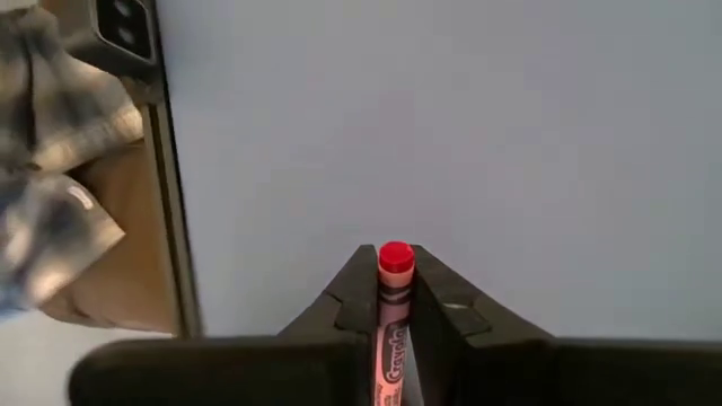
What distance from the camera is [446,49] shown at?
225 millimetres

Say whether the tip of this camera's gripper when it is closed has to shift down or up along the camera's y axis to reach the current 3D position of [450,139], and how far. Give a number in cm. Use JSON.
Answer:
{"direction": "up", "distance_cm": 5.6}

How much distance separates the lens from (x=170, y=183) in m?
0.252

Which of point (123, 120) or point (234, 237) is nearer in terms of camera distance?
point (234, 237)

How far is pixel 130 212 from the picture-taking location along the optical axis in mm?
463

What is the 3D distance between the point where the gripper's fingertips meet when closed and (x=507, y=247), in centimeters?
13.4

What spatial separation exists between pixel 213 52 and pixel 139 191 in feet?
0.966

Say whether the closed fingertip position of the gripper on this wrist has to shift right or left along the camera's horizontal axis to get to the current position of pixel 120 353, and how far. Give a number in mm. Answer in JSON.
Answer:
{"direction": "left", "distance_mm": 33}

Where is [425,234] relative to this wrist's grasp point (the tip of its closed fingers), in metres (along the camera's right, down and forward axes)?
(0.031, 0.003, 0.116)

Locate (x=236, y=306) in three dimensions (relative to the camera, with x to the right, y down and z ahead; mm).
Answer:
(-83, 72, 245)

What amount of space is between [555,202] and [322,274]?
0.149 metres

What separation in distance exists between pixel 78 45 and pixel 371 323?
238mm

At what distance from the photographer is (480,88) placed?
221 mm

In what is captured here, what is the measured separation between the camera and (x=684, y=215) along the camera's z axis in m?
0.203

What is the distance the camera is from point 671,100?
0.205m

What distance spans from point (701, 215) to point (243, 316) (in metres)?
0.281

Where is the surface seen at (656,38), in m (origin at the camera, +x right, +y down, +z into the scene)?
(0.169, -0.092, 0.206)

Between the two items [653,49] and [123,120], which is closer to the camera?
[653,49]

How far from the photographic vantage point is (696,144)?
20.3 cm

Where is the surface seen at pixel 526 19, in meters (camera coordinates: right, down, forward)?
(0.100, -0.108, 0.217)

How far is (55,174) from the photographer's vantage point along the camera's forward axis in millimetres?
451

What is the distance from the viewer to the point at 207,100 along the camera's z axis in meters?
0.250

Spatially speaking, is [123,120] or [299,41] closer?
[299,41]

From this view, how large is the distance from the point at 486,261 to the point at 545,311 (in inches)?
1.75

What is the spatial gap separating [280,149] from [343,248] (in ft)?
0.254
